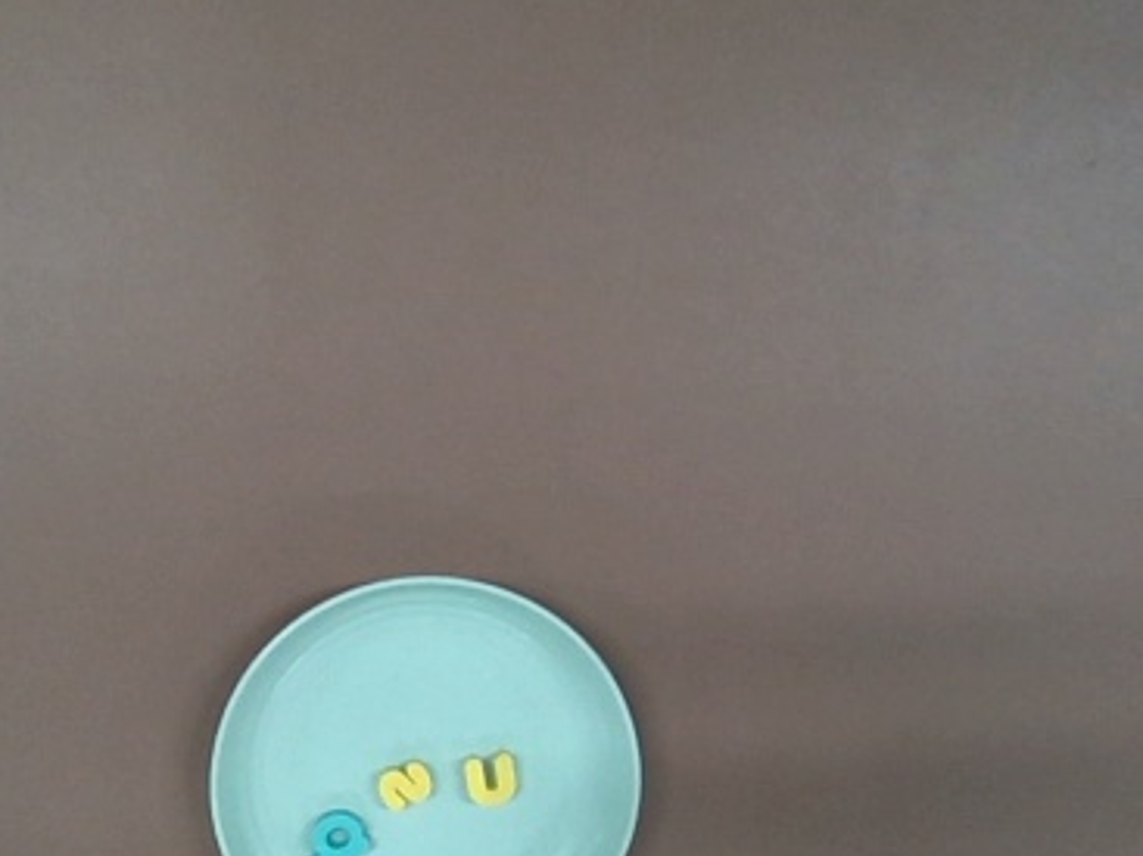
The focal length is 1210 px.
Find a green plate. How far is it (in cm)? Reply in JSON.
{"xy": [431, 670], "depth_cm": 56.6}
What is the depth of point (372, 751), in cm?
57.2
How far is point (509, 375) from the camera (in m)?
0.548
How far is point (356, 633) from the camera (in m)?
0.558
